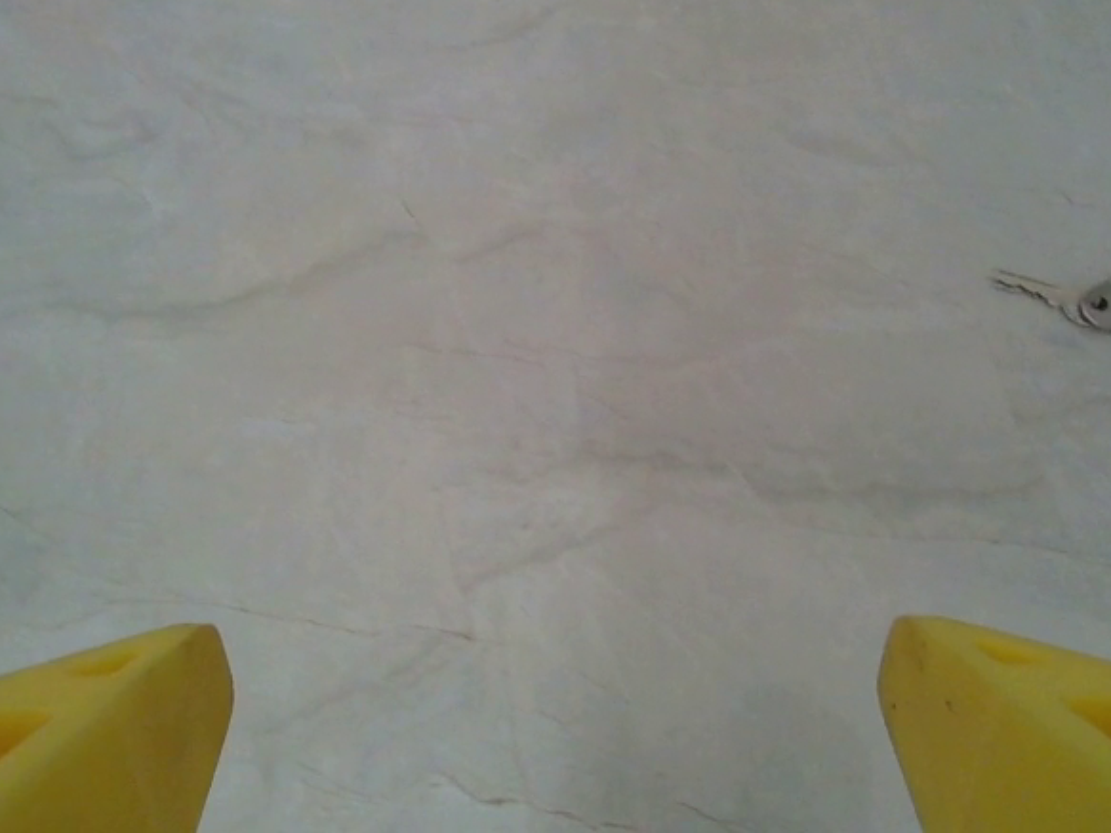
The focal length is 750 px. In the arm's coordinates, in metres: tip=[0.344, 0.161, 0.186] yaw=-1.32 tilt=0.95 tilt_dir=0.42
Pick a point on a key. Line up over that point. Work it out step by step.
Key: at (1083, 296)
Spot straight below the gripper: (670, 720)
Offset right in the picture: about 0.158 m
Offset up in the picture: about 0.134 m
Picture right, in the arm's axes = (cos(yaw), sin(yaw)) = (cos(-1.32), sin(-1.32)) = (0.248, -0.969)
Picture up, in the arm's axes = (-sin(yaw), cos(yaw)) = (0.969, 0.248)
Move = offset right * picture right + offset up * picture up = 0.158 * (0.248, -0.969) + 0.134 * (0.969, 0.248) = (0.169, -0.120) m
Target = tip + move = (0.344, 0.161) + (0.169, -0.120) = (0.513, 0.041) m
Length of the move = sqrt(0.169^2 + (-0.120)^2) = 0.207 m
Lined up before the move (within 0.02 m)? 0.207 >= 0.02, so no
